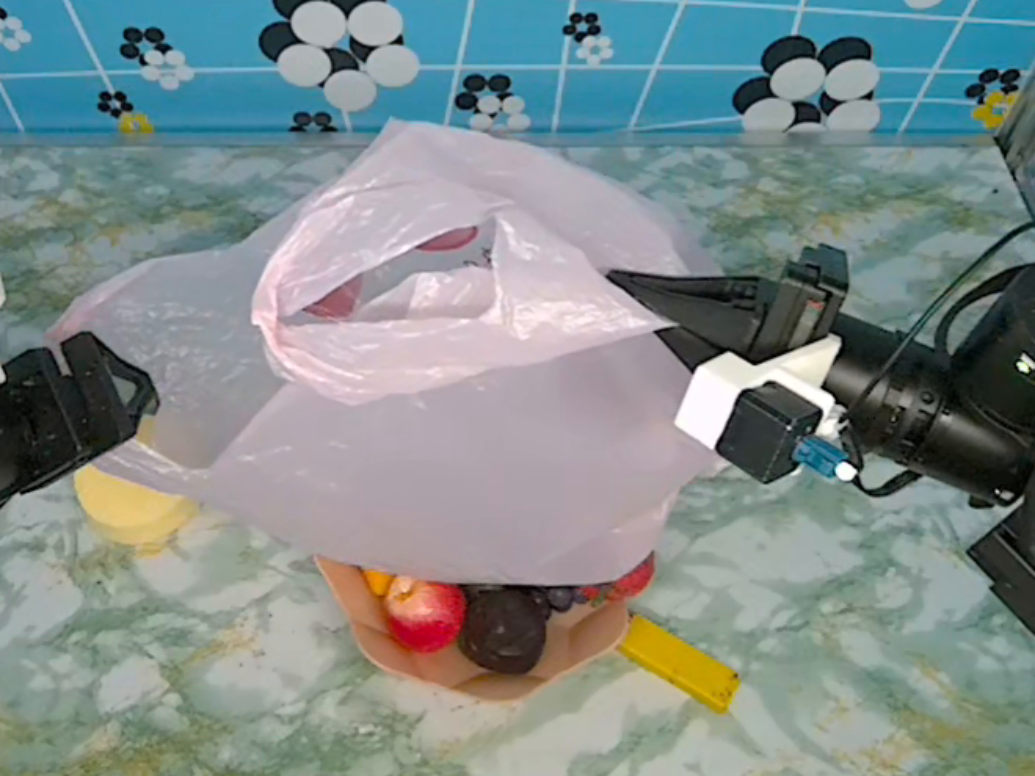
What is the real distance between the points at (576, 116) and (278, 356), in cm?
77.7
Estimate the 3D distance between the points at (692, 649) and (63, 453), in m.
0.522
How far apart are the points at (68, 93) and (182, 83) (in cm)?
12.2
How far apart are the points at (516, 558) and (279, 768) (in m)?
0.287
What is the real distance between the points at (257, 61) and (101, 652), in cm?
59.6
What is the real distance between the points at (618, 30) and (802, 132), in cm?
25.6
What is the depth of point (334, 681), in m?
0.877
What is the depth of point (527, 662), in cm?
82.2
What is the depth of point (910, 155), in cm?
122.2
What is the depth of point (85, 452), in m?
0.618
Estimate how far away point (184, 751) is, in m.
0.840
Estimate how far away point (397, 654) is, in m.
0.839
